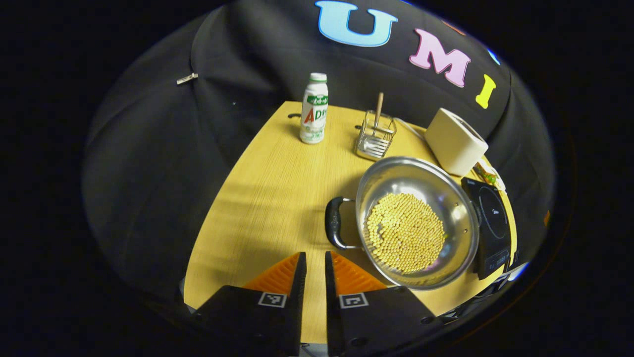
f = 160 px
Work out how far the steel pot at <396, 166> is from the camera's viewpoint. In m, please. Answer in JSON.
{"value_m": 0.282}
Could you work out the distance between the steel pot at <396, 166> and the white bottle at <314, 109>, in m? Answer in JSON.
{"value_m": 0.216}
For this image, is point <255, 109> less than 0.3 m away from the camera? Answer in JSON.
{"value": false}
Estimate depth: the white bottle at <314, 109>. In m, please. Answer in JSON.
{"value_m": 0.306}
